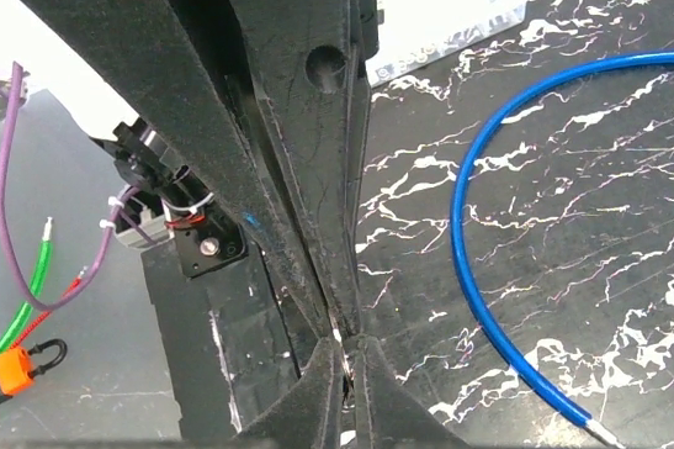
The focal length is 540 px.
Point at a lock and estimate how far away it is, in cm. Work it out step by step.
Location: (9, 371)
Edges: (12, 348), (31, 384)
Size in the image = √((31 − 12)² + (384 − 348)²) = 41 px
Actual size ≈ 4.2 cm
Distance = focal length × actual size / size in the image = 540 × 4.2 / 41 = 55.3 cm
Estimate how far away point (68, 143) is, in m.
0.656
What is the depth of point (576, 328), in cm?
44.3
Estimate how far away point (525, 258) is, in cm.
47.5
